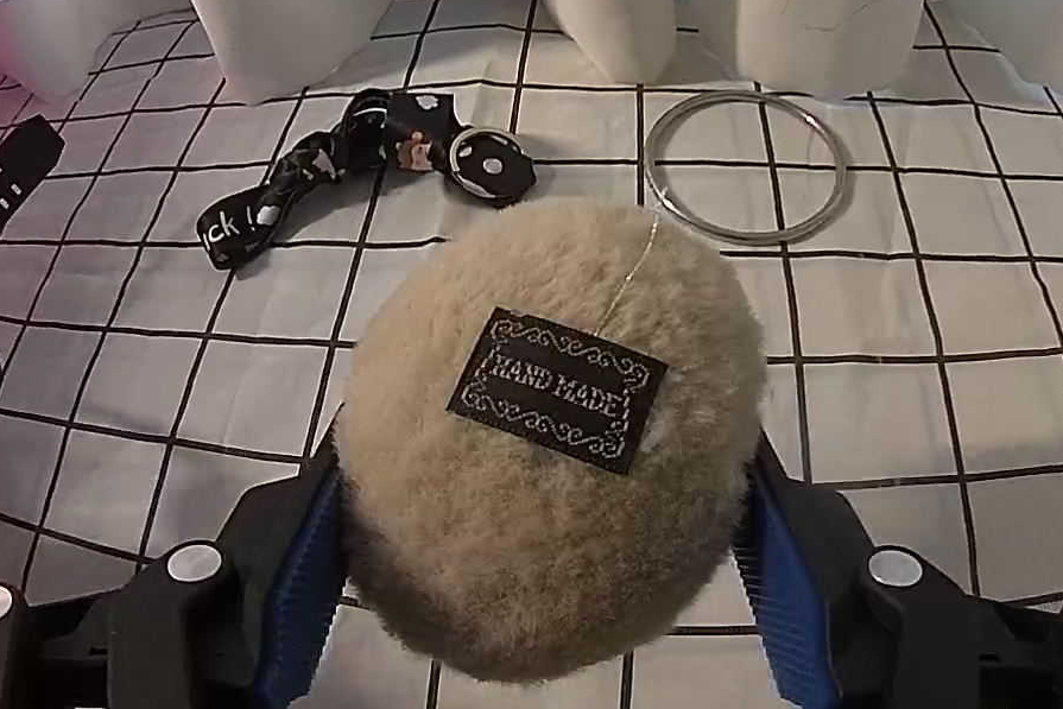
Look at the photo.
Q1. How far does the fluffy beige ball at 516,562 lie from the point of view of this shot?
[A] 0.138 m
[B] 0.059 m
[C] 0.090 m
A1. [C]

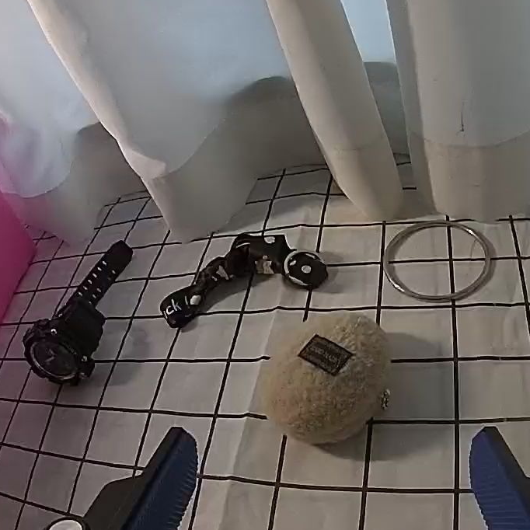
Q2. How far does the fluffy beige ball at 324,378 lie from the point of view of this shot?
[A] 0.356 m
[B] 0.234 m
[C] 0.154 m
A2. [B]

